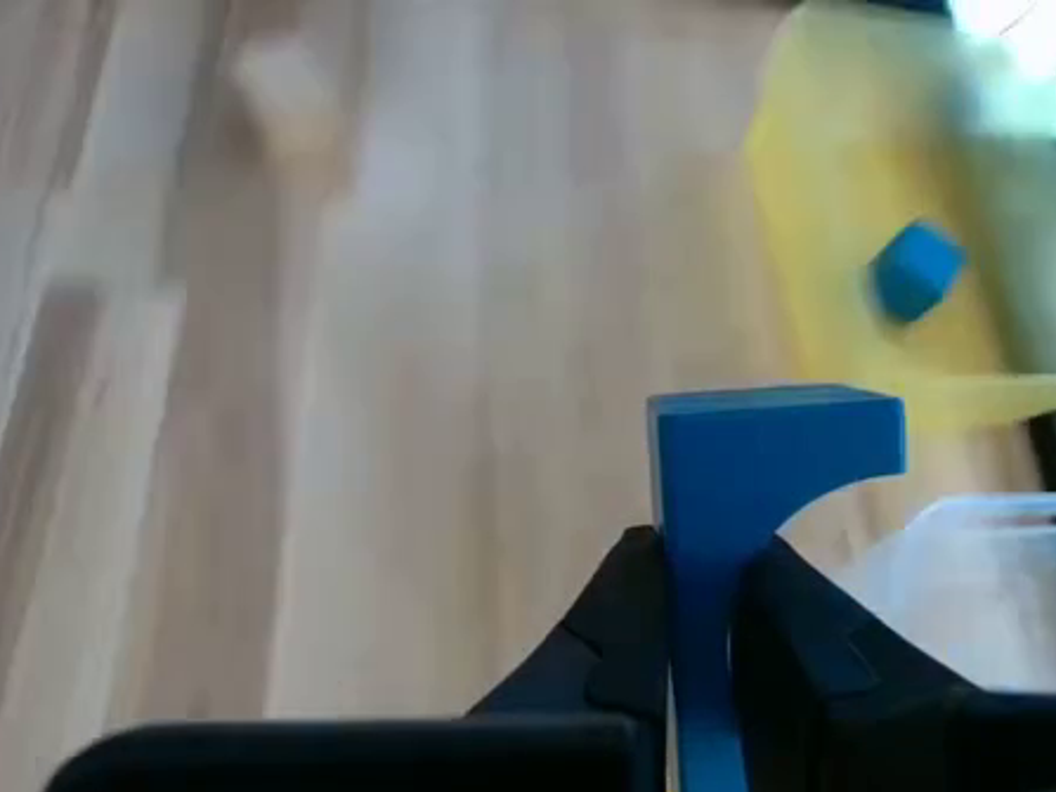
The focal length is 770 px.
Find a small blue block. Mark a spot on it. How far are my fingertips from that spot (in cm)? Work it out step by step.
Where the fingertips would meet: at (691, 558), depth ≈ 10.9 cm
Small blue block: at (920, 261), depth ≈ 34.8 cm
Forward = object depth - fingertip depth = 34.8 - 10.9 = 23.9 cm
Right of the fingertips ≈ 12.7 cm
Down from the fingertips ≈ -9.4 cm
Distance = √(forward² + right² + down²) = √(23.9² + 12.7² + (-9.4)²) = 28.7 cm
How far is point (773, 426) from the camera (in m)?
0.090
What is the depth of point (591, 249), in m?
0.337
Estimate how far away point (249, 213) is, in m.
0.298
